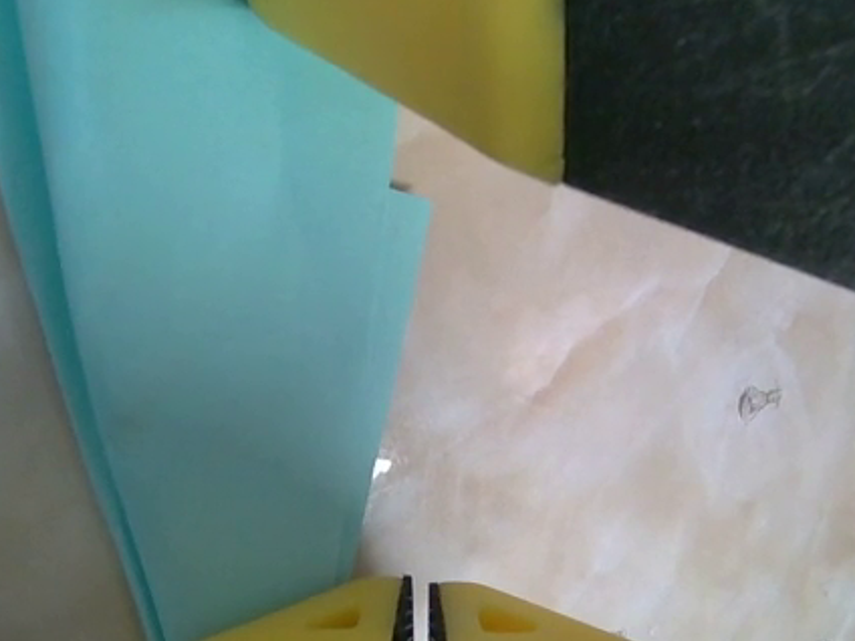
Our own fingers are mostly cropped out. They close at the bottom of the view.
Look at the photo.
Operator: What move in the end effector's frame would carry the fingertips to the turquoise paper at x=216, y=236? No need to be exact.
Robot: The gripper should go 2 cm left, 5 cm up and 1 cm forward.
